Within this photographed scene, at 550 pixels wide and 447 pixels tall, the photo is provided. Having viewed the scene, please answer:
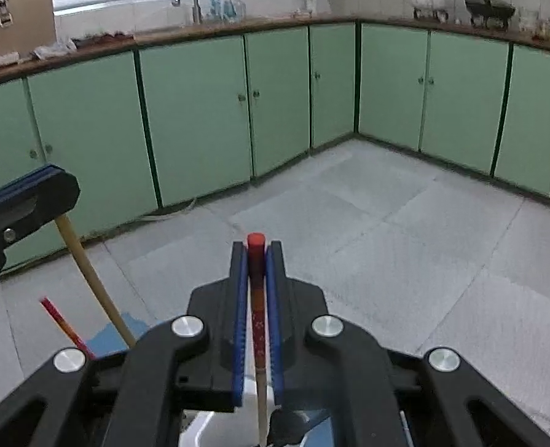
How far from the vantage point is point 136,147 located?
140.4cm

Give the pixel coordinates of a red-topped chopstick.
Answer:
[257, 332]

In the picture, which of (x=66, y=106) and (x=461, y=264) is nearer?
(x=66, y=106)

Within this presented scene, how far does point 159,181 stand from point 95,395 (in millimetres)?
1557

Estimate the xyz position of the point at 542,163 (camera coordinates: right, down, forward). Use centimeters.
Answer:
(131.3, -23.1, 149.5)

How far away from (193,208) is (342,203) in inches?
26.83

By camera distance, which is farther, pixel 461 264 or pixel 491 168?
pixel 491 168

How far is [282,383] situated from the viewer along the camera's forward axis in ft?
0.237

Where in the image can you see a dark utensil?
(285,427)

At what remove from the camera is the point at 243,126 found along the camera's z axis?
1.683 metres

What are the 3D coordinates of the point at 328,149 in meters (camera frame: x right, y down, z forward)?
(0.324, -0.439, 2.231)

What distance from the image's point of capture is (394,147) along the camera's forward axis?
2235 millimetres

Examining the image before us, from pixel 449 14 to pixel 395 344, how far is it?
199.9cm

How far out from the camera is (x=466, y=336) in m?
1.031

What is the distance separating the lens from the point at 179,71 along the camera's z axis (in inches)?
53.83

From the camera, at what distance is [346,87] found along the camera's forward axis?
2.115 meters

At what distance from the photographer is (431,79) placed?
5.862 feet

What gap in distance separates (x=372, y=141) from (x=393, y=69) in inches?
20.56

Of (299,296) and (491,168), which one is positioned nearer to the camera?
(299,296)
